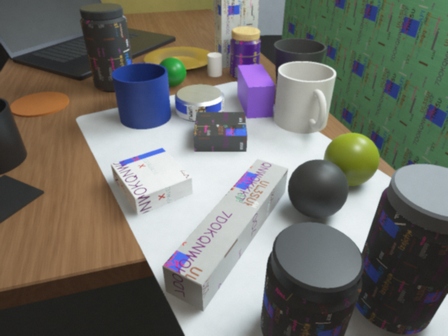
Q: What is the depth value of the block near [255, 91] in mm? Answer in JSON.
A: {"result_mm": 582}
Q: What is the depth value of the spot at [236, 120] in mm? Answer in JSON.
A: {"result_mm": 545}
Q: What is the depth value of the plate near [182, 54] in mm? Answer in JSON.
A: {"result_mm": 865}
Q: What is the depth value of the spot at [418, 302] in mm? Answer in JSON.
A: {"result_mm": 266}
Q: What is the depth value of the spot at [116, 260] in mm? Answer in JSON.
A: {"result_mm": 361}
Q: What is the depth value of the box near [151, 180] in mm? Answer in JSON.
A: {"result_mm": 425}
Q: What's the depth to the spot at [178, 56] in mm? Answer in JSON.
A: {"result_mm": 861}
